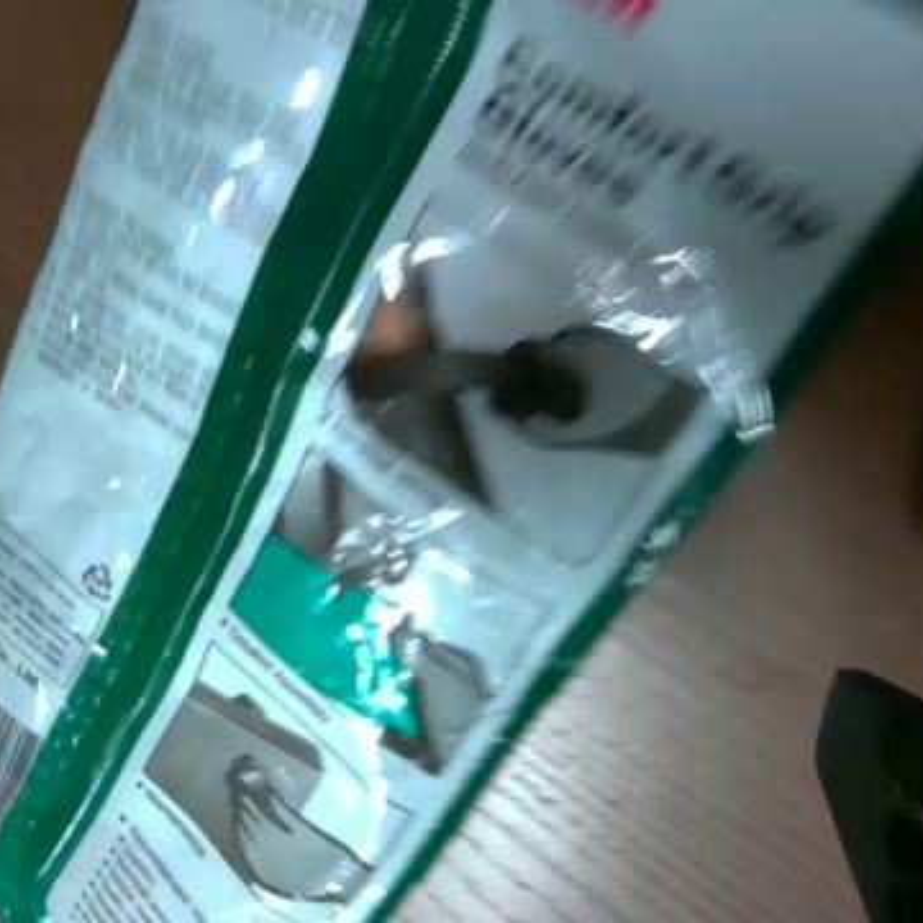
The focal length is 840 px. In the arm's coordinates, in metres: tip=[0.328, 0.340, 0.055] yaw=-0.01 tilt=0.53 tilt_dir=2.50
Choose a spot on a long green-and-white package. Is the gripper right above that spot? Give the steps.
Long green-and-white package: pixel (470, 242)
Spot straight below the gripper: (508, 632)
Gap right in the picture ≈ -0.006 m
Gap up in the picture ≈ 0.063 m
Picture right, in the arm's axes = (cos(yaw), sin(yaw)) = (cos(-0.01), sin(-0.01)) = (1.000, -0.010)
Picture up, in the arm's axes = (-sin(yaw), cos(yaw)) = (0.010, 1.000)
Move = gap right × picture right + gap up × picture up = -0.006 × (1.000, -0.010) + 0.063 × (0.010, 1.000) = (-0.005, 0.063) m
Target = tip + move = (0.328, 0.340) + (-0.005, 0.063) = (0.323, 0.403) m
Distance to move = √((-0.005)² + 0.063²) = 0.063 m
Lined up (within 0.02 m)? 0.063 ≥ 0.02, so no
